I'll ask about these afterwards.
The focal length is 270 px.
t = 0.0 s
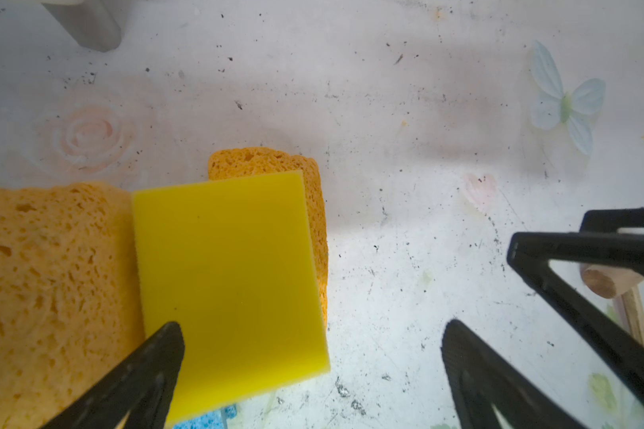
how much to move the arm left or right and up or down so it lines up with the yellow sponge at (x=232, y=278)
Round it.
Move 3 centimeters left and 1 centimeter up to align with the yellow sponge at (x=232, y=278).
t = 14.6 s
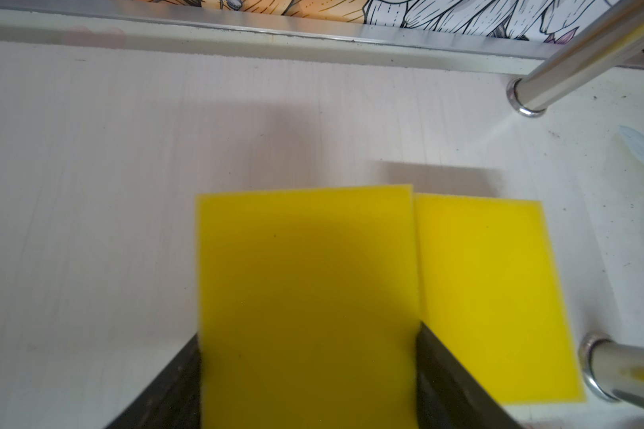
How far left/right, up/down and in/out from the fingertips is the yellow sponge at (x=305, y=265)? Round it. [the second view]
0 centimeters left, 3 centimeters up and 0 centimeters back, gripper frame.
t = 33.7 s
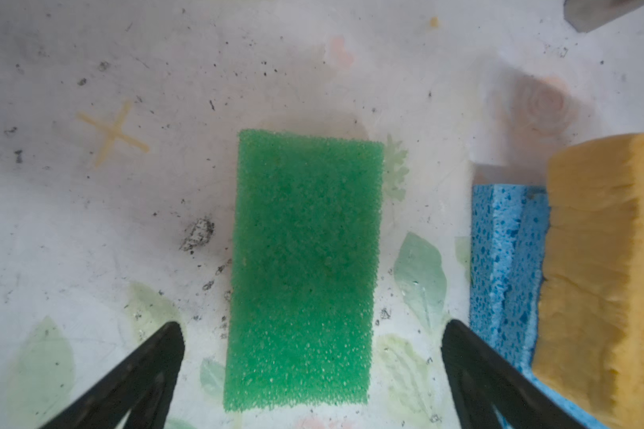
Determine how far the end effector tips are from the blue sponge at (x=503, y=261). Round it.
Around 12 centimeters, I'd say.
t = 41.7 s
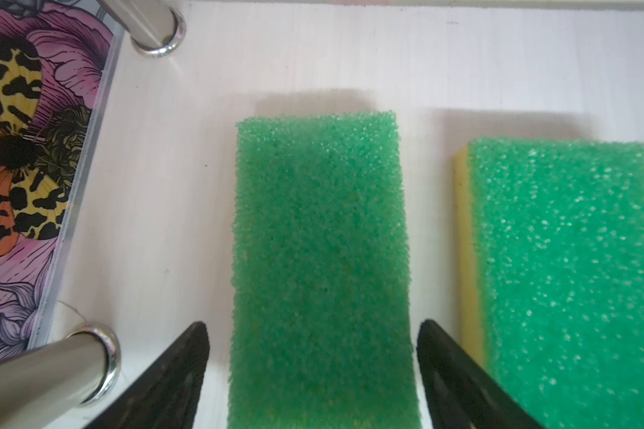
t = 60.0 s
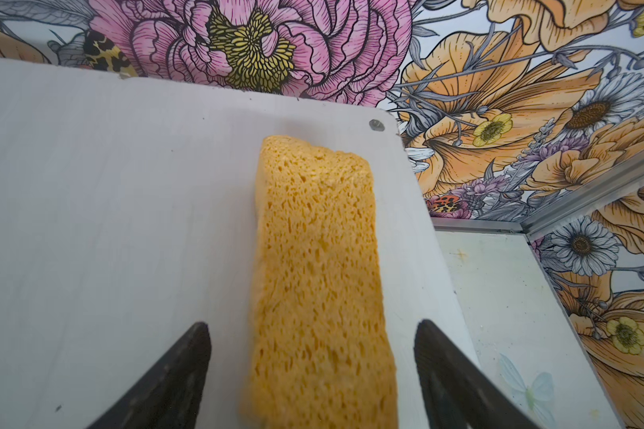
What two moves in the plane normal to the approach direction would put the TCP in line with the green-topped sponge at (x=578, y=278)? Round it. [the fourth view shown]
Shift it 9 centimeters right and 2 centimeters up.
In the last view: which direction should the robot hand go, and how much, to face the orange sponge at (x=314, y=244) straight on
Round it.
Shift 0 centimeters right and 2 centimeters up.
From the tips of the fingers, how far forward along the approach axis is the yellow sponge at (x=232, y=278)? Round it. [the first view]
About 2 centimeters along the axis.
